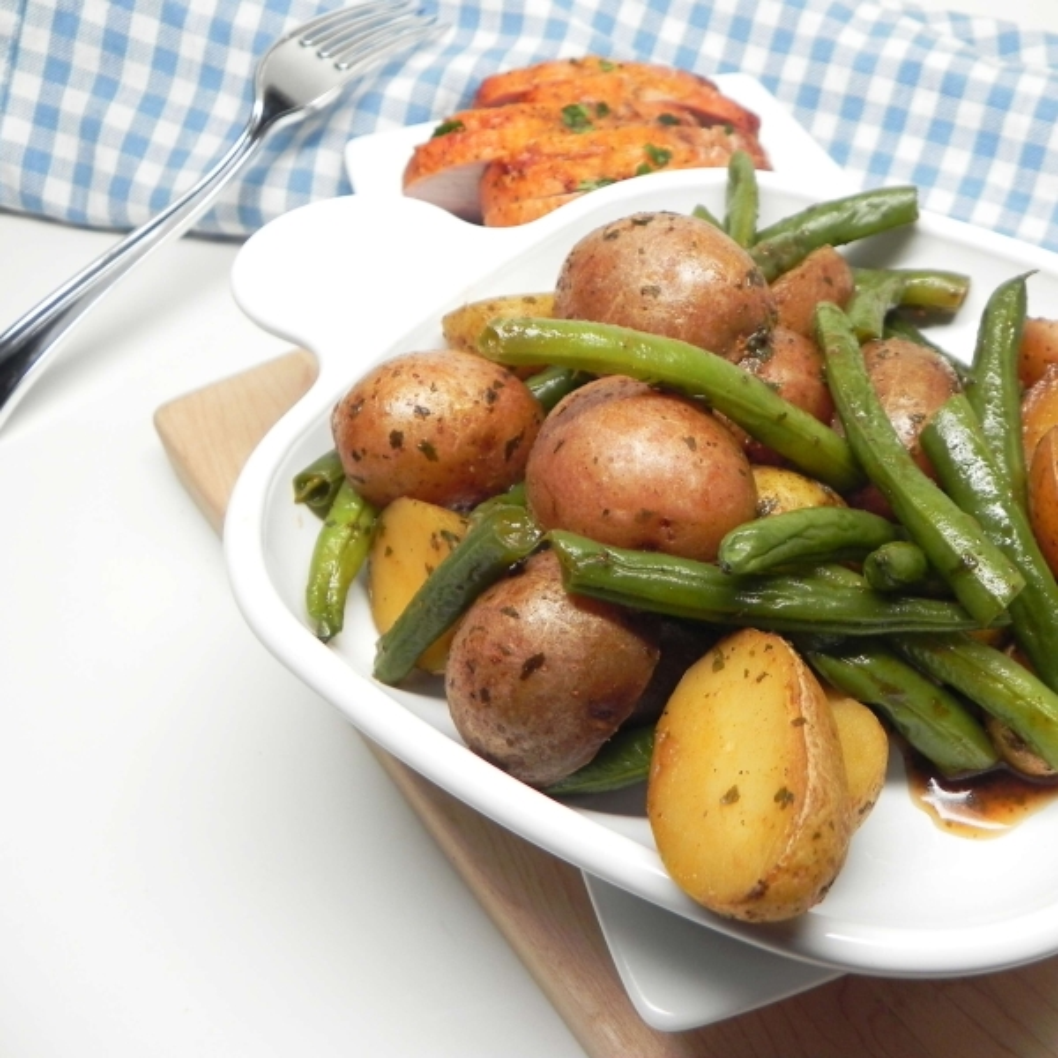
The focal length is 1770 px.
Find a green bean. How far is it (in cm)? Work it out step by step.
Position in the image: (743, 593)
Opposite edges: (559, 561), (976, 625)
Size in pixels = sqrt((976 - 559)**2 + (625 - 561)**2) = 422 px
True size ~ 7.3 cm
Depth = focal length * true size / size in pixels = 1770 * 7.3 / 422 = 30.6 cm
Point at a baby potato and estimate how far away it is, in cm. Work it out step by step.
Position in the image: (750, 782)
Opposite edges: (743, 630), (757, 919)
Size in pixels = sqrt((757 - 743)**2 + (919 - 630)**2) = 289 px
True size ~ 4.7 cm
Depth = focal length * true size / size in pixels = 1770 * 4.7 / 289 = 28.8 cm
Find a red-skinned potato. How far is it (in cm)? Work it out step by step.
Position in the image: (545, 674)
Opposite edges: (492, 762), (588, 598)
Size in pixels = sqrt((588 - 492)**2 + (762 - 598)**2) = 190 px
True size ~ 3.3 cm
Depth = focal length * true size / size in pixels = 1770 * 3.3 / 190 = 30.7 cm
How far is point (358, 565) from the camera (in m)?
0.351
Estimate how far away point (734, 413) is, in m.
0.327
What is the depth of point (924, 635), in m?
0.318
